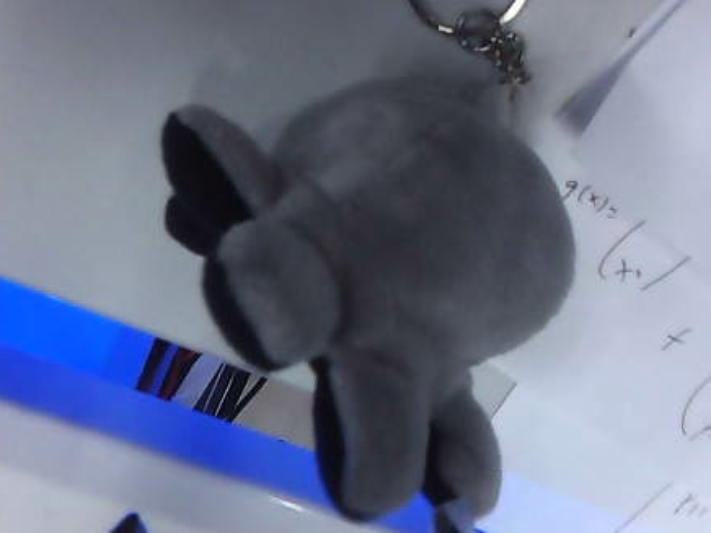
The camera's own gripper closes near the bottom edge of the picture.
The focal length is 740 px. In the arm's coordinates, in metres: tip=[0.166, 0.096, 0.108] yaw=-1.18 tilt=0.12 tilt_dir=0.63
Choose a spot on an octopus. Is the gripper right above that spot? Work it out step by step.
Octopus: pixel (388, 264)
Where the gripper would land: (295, 477)
Offset right in the picture ≈ 0.012 m
Offset up in the picture ≈ 0.023 m
Picture right, in the arm's axes = (cos(yaw), sin(yaw)) = (cos(-1.18), sin(-1.18)) = (0.381, -0.925)
Picture up, in the arm's axes = (-sin(yaw), cos(yaw)) = (0.925, 0.381)
Move = offset right × picture right + offset up × picture up = 0.012 × (0.381, -0.925) + 0.023 × (0.925, 0.381) = (0.026, -0.002) m
Goal = tip + move = (0.166, 0.096) + (0.026, -0.002) = (0.192, 0.094) m
Length of the move = √(0.026² + (-0.002)²) = 0.026 m
Lined up (within 0.02 m)? 0.026 ≥ 0.02, so no
